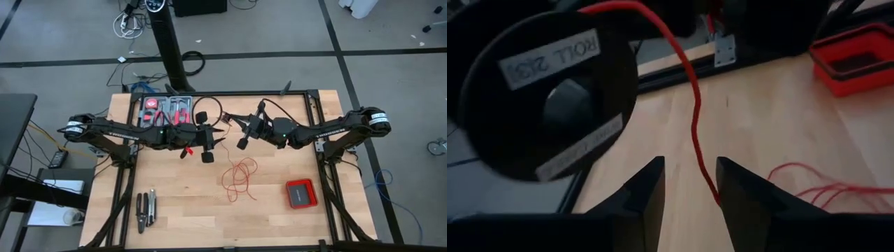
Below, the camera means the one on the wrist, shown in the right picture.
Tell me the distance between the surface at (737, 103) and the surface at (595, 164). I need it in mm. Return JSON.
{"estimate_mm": 335}
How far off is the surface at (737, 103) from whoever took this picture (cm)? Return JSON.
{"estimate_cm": 46.2}
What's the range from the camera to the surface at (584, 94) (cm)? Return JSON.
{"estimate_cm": 8.2}
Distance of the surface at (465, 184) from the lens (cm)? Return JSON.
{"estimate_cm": 235.0}
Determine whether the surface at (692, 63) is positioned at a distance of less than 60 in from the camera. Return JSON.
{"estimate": true}
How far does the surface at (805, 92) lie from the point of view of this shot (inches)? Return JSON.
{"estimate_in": 16.2}
